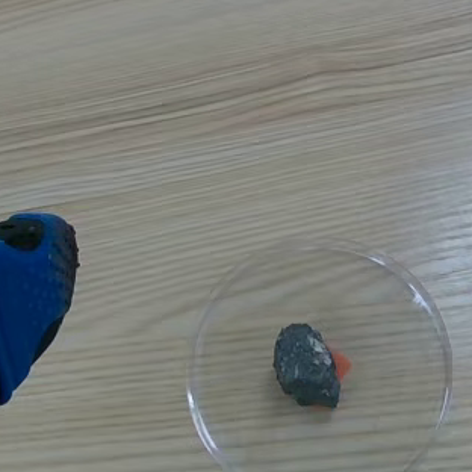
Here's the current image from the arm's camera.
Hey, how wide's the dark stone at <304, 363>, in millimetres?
roughly 19 millimetres
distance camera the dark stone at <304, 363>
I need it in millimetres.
Roughly 190 millimetres.
